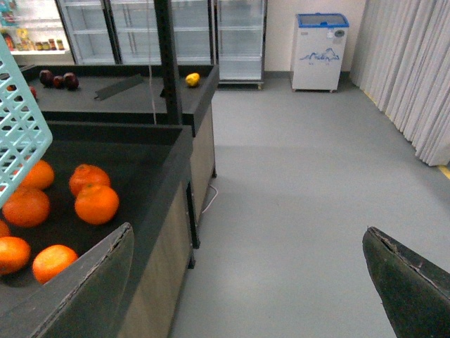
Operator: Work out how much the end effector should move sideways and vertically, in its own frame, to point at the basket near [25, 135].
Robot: left: 0.287 meters / down: 0.079 meters
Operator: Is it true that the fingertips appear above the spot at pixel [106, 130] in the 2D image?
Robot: no
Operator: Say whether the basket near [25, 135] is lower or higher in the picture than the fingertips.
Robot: higher
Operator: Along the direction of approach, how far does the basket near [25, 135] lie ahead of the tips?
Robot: about 0.283 meters
